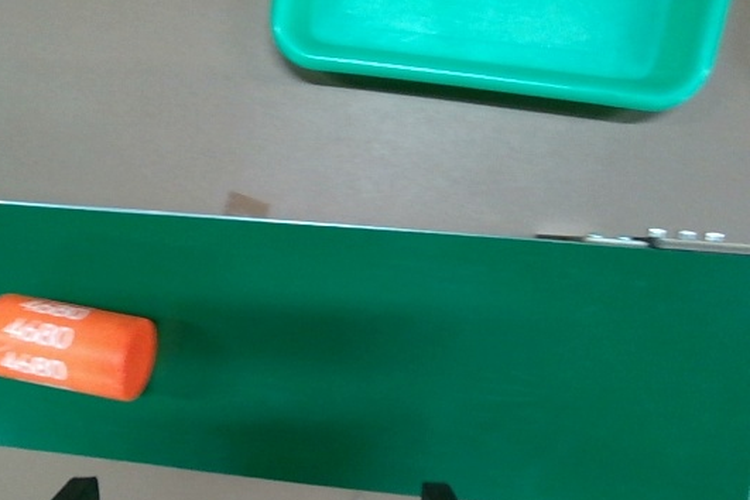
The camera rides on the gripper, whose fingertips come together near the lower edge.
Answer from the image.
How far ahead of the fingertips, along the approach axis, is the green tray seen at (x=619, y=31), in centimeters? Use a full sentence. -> In the gripper's forward direction, the gap from the tips to the green tray seen at (x=619, y=31) measures 18 cm.
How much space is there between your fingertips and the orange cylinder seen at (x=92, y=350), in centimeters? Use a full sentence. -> The orange cylinder seen at (x=92, y=350) is located 16 cm from the end effector's fingertips.
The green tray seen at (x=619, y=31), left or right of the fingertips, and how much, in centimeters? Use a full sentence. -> Centering the tool tip on the green tray seen at (x=619, y=31) calls for a sideways translation of 20 cm to the right.
